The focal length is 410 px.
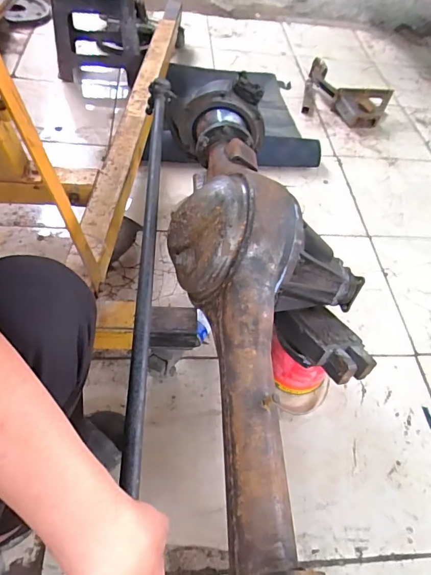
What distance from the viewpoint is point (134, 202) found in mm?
1243

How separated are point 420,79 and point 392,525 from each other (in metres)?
1.52

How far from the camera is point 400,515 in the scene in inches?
29.71

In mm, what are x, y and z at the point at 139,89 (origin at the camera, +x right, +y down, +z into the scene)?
(-226, -587, 1206)

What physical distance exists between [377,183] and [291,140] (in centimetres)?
30.0

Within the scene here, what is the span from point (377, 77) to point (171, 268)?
1.17 m

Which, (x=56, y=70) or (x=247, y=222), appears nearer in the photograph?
(x=247, y=222)

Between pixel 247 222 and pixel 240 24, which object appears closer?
pixel 247 222

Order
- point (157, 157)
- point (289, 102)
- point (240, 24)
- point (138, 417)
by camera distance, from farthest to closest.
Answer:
point (240, 24) > point (289, 102) > point (157, 157) > point (138, 417)

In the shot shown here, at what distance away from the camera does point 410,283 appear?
1.06 meters

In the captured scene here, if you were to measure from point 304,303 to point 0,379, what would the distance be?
1.875 feet

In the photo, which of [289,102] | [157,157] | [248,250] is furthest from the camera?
[289,102]

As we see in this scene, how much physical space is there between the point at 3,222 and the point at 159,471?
0.76 m

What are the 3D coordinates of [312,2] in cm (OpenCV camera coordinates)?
(42.4, -124.2, 177.5)

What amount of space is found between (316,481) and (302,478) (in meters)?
0.03

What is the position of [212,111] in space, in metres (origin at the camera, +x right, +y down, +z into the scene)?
(-0.006, -0.377, 0.873)

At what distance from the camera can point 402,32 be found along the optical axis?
1668 millimetres

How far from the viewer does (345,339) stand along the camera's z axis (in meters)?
0.74

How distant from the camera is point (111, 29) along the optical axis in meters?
1.47

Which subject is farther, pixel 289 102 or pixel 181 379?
pixel 289 102

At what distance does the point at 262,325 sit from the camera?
0.59 metres

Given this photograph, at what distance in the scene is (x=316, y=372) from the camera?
2.649 feet

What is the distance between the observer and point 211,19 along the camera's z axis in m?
1.69
